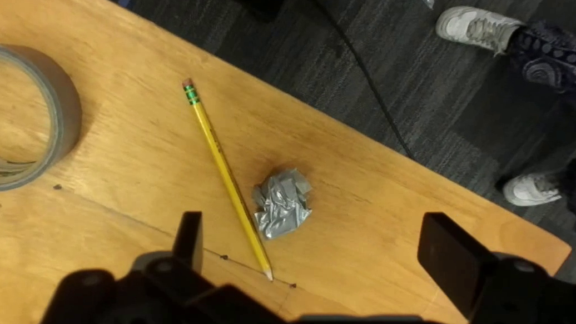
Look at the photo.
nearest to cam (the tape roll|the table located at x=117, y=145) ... The tape roll
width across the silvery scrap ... 0.048 meters
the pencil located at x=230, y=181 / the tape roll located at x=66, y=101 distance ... 0.132 meters
